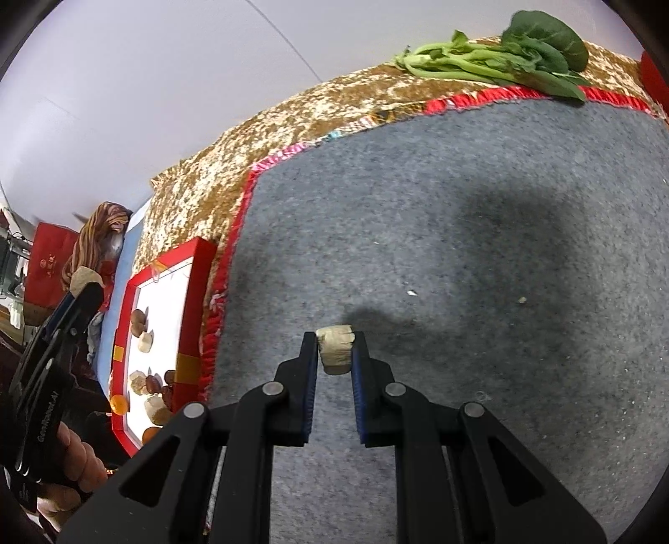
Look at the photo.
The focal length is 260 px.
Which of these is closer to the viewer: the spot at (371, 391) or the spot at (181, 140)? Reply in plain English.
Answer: The spot at (371, 391) is nearer the lens.
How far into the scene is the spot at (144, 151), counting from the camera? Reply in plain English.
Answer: Close to 352 mm.
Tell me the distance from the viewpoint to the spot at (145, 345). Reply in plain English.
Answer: Close to 251 mm.
